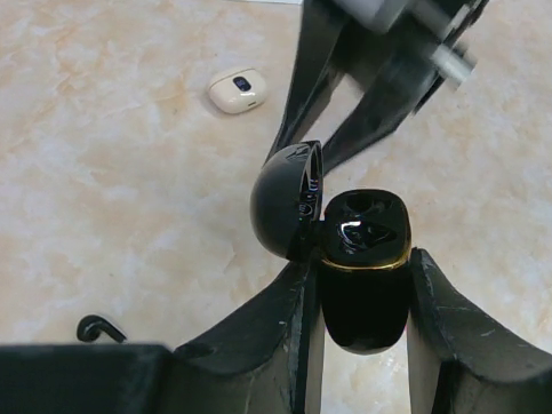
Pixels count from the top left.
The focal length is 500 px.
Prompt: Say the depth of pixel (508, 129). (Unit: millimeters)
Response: ~499 millimeters

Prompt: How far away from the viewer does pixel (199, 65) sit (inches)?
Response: ~20.0 inches

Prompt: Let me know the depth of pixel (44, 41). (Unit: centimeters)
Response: ~50.7 centimeters

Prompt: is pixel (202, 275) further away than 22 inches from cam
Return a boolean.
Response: false

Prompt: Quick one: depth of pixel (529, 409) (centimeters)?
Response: ~3.8 centimeters

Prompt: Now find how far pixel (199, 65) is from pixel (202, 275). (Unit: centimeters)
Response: ~22.6 centimeters

